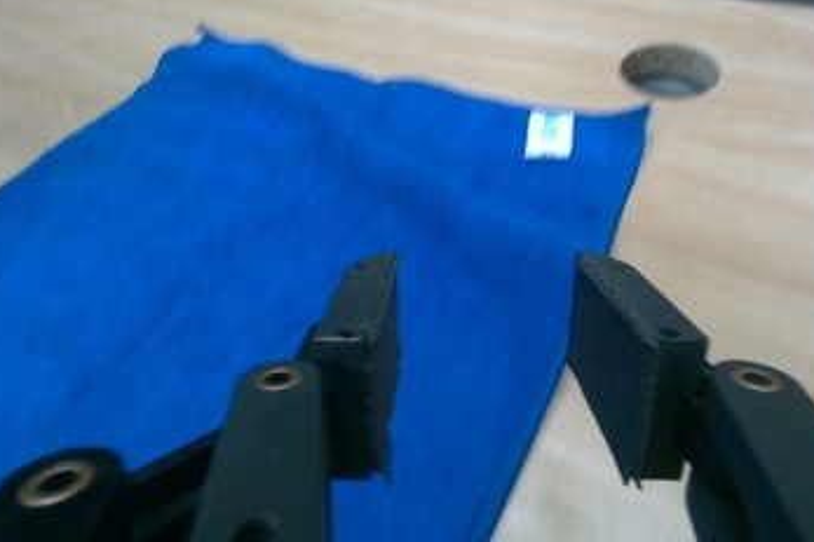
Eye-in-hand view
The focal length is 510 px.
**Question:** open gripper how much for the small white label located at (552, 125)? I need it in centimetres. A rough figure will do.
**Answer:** 2

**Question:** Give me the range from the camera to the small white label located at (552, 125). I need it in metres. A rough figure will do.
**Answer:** 0.25

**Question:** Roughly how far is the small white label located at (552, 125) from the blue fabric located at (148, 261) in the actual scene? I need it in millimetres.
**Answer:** 197

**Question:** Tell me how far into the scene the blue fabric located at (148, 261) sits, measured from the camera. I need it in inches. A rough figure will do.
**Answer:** 9

